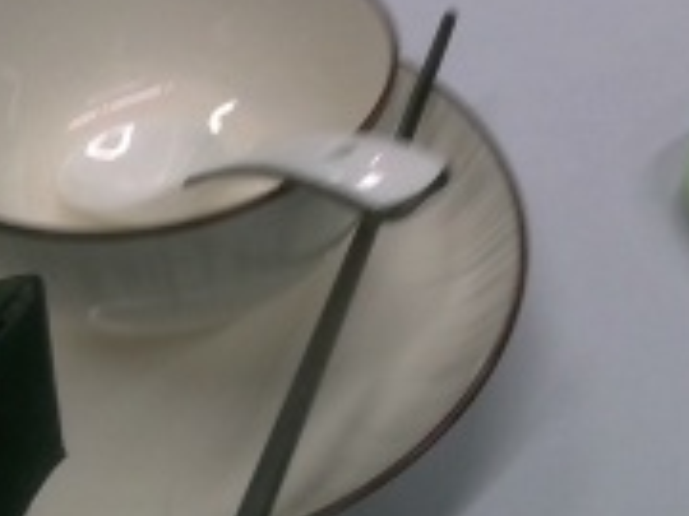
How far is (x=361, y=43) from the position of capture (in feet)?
0.66

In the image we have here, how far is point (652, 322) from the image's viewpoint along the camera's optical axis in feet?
0.75

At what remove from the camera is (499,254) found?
0.683 ft

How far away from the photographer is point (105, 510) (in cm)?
18.4

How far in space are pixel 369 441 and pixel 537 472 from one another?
43mm

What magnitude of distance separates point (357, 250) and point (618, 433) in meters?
0.08

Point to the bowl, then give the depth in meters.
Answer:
(89,66), 0.224 meters

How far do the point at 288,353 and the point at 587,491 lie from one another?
80 mm

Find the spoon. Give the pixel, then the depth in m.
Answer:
(281,162), 0.154 m

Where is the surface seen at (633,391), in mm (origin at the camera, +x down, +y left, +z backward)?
(34, -74, -213)

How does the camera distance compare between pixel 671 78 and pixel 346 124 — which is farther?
pixel 671 78

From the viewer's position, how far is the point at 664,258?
9.57 inches

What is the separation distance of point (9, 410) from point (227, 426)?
12.4cm

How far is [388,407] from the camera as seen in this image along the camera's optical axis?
0.644 ft

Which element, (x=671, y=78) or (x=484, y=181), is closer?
(x=484, y=181)

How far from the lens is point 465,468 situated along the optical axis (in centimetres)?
19.9

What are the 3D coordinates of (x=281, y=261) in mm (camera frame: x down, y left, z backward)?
(1, 13, -174)

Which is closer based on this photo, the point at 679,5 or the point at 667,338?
the point at 667,338

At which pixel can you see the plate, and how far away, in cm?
(438, 315), 21.4 cm

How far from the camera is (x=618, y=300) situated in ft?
0.77
